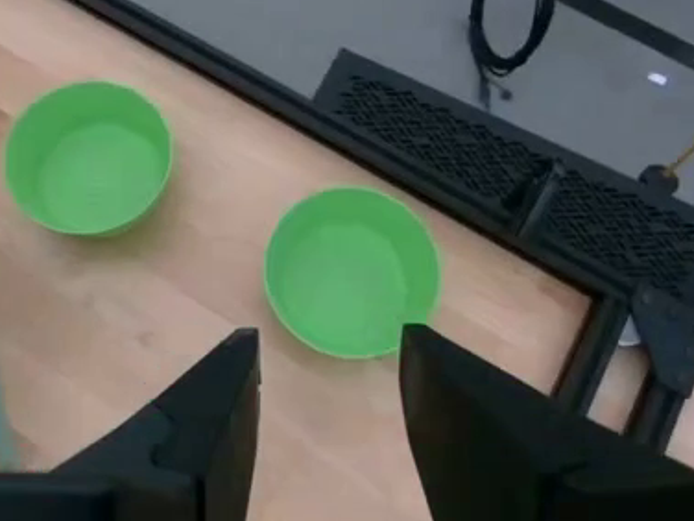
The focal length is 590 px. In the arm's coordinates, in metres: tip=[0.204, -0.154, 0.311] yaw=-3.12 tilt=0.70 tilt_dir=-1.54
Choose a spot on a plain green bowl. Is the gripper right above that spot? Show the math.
Plain green bowl: pixel (351, 268)
Going straight down, the gripper lands at: (288, 426)
Gap right in the image ≈ 0.047 m
Gap up in the image ≈ 0.112 m
Image right, in the arm's axes = (cos(yaw), sin(yaw)) = (cos(-3.12), sin(-3.12)) = (-1.000, -0.022)
Image up, in the arm's axes = (-sin(yaw), cos(yaw)) = (0.022, -1.000)
Move = gap right × image right + gap up × image up = 0.047 × (-1.000, -0.022) + 0.112 × (0.022, -1.000) = (-0.045, -0.113) m
Goal = tip + move = (0.204, -0.154) + (-0.045, -0.113) = (0.159, -0.267) m
Distance to move = √((-0.045)² + (-0.113)²) = 0.122 m
Lined up (within 0.02 m)? 0.122 ≥ 0.02, so no
